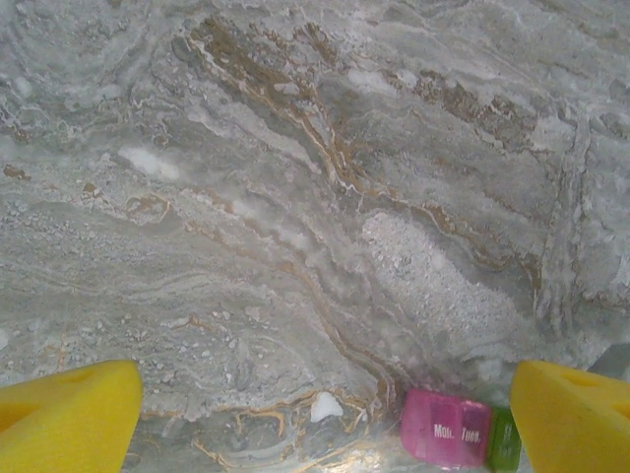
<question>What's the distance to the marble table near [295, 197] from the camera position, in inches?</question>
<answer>9.7 inches or so.</answer>
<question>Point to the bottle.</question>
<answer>I can't see the bottle here.</answer>
